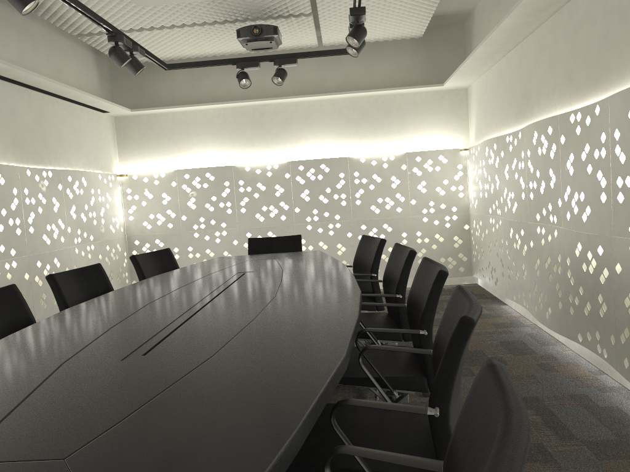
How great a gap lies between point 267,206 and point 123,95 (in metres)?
1.94

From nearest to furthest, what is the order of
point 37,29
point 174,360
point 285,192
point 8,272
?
point 174,360
point 8,272
point 37,29
point 285,192

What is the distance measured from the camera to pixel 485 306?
15.2 ft

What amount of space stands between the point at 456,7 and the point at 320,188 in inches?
83.5

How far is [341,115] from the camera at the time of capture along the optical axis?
5665 mm

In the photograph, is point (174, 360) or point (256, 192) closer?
point (174, 360)

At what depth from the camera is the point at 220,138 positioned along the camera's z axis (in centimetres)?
575

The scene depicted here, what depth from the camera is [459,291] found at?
5.16ft

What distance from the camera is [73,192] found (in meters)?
4.69

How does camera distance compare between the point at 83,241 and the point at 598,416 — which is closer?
the point at 598,416

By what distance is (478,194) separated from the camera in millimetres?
5091

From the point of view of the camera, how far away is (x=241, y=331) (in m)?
1.66

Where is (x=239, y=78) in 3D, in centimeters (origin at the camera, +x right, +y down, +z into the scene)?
(-56, -116, 403)

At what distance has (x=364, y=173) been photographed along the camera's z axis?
5.57 meters

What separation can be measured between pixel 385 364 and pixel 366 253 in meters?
1.53

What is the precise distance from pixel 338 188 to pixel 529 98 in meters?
2.25

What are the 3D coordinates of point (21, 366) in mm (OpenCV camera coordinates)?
(-780, 347, 1448)

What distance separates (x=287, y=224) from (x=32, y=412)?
457cm

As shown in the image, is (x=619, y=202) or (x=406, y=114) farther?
(x=406, y=114)

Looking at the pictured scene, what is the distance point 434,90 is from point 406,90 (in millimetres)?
351

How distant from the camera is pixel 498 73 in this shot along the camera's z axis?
447 centimetres

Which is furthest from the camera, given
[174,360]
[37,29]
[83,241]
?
[83,241]

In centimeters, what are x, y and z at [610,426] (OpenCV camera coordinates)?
(123, 80, 228)
